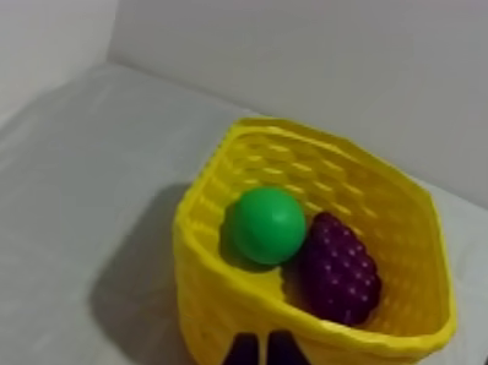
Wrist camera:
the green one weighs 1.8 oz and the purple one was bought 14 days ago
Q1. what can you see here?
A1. a yellow basket holding a green ball and a bumpy dark purple bunch of grapes, with dark gripper tips at the bottom edge.

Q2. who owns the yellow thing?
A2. can't tell from the photo

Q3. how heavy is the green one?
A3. 1.8 oz

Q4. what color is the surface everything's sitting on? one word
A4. gray

Q5. Give your best guess for how wide the green round fruit located at <265, 223> is. A rough figure will do. Spell it out.
A5. Seven centimetres

